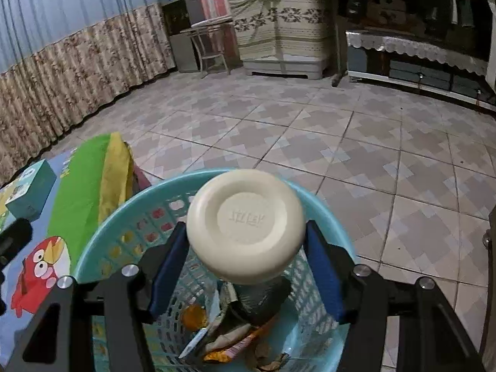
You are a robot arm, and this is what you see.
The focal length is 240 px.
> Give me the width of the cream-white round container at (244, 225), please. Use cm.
Around 5.7 centimeters across.
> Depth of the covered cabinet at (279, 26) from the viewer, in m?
About 1.612 meters from the camera.
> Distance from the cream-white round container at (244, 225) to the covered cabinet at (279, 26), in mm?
The distance is about 1878 millimeters.
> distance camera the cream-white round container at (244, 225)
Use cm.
Its depth is about 10.7 centimeters.
